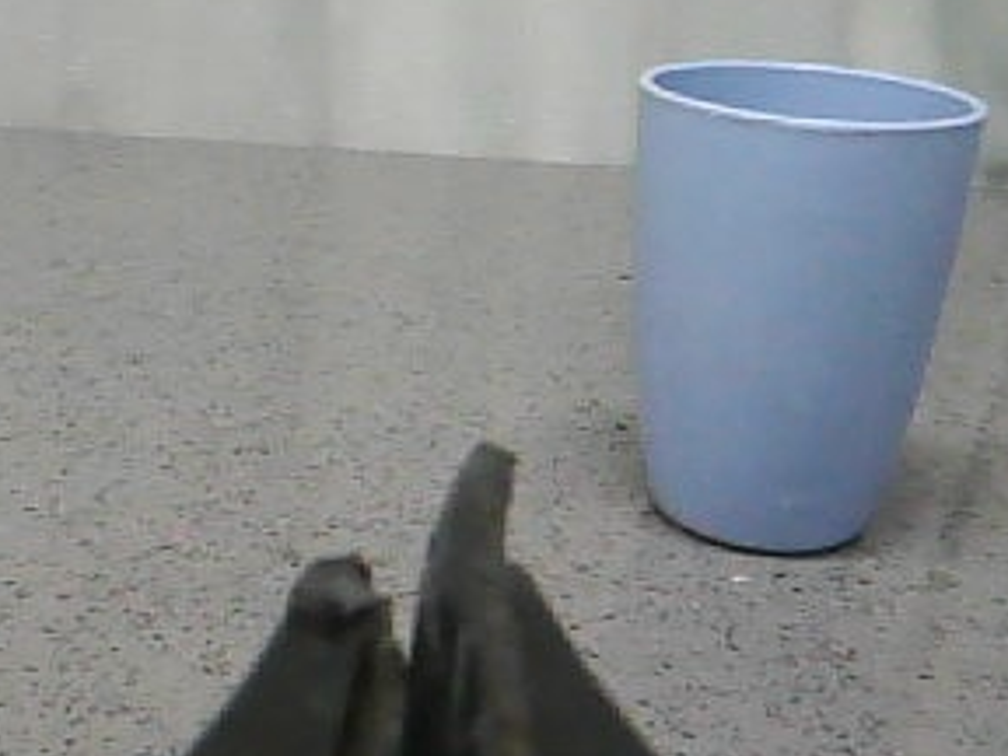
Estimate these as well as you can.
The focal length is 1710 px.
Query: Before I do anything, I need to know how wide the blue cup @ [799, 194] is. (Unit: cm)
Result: 6.7 cm
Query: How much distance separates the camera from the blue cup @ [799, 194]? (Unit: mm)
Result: 367 mm
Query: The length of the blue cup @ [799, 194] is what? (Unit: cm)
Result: 12.2 cm
